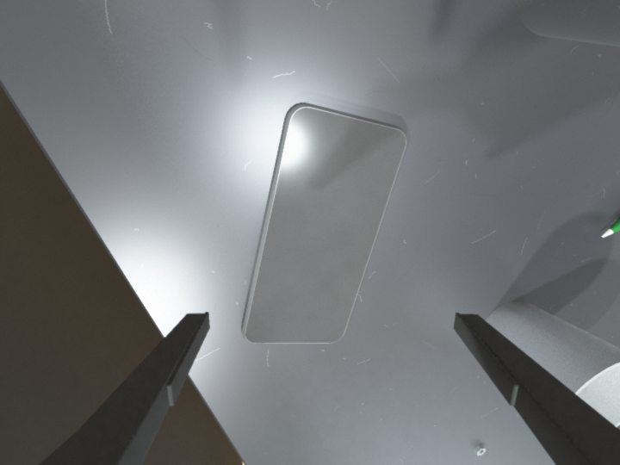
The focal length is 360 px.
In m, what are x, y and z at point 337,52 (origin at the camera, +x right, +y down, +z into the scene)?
(0.014, -0.091, 0.181)

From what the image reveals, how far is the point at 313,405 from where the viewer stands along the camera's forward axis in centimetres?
28.1

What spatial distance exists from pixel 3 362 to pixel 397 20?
1.818 feet

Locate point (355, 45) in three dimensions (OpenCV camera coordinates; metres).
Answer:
(0.023, -0.095, 0.182)

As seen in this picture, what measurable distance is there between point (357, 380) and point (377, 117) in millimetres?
200

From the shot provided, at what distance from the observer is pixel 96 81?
0.156 meters

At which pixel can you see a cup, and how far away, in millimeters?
(565,354), 239 millimeters

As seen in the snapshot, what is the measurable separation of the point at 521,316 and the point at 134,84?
0.995ft

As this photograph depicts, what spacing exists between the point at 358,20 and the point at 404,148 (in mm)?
70

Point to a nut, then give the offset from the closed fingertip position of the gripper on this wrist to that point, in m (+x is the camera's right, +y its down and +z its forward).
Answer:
(479,449), offset (0.170, 0.199, 0.255)

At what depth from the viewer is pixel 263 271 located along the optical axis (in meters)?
0.210

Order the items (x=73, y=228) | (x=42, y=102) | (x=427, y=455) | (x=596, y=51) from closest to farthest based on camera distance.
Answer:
(x=42, y=102)
(x=596, y=51)
(x=427, y=455)
(x=73, y=228)

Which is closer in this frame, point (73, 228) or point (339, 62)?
point (339, 62)

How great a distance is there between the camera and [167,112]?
6.66 inches

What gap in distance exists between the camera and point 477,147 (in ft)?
0.749

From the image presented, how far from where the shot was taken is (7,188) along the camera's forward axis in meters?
0.569

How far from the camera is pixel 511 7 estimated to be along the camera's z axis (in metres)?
0.197

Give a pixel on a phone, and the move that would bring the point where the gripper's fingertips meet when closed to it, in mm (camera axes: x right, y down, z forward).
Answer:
(319, 224), offset (-2, -35, 86)

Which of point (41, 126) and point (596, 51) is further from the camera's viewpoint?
point (596, 51)

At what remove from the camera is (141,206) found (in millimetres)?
183
